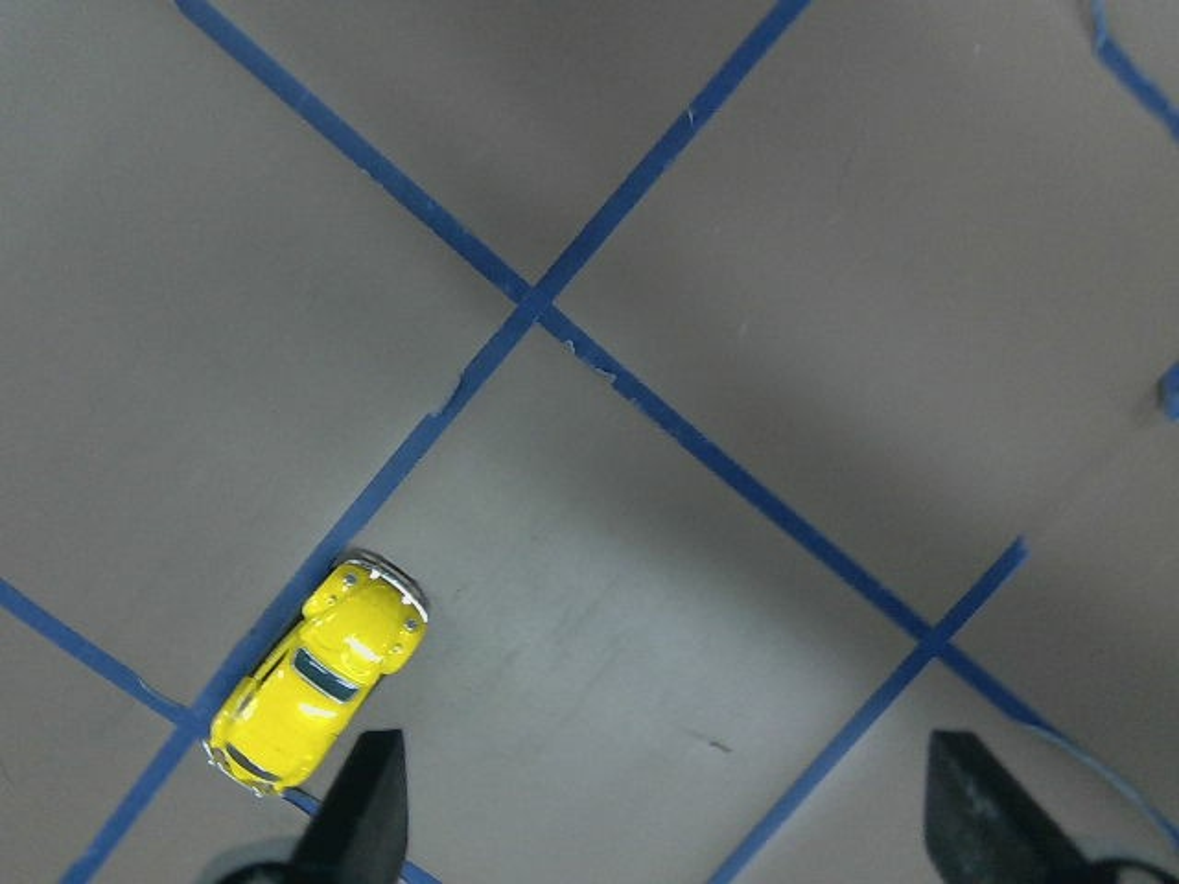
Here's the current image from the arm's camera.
> What's the end-to-end length of the yellow beetle car?
113 millimetres.
> Looking at the picture, what's the actual width of the yellow beetle car?
43 millimetres.
